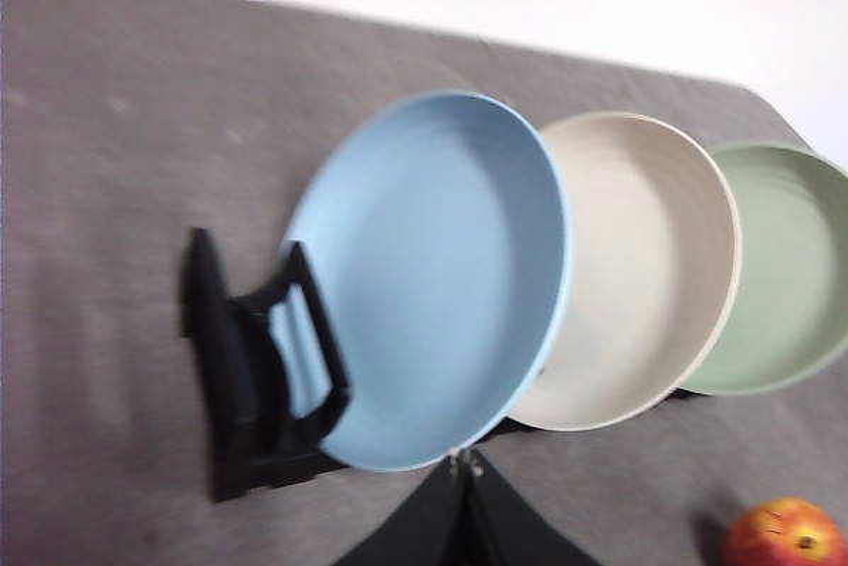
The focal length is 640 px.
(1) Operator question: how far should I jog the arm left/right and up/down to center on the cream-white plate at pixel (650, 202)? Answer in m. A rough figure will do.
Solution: right by 0.12, then up by 0.01
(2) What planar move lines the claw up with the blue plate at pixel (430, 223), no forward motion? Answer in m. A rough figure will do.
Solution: left by 0.02, then up by 0.01
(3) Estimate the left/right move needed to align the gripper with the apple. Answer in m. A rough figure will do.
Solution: right by 0.20
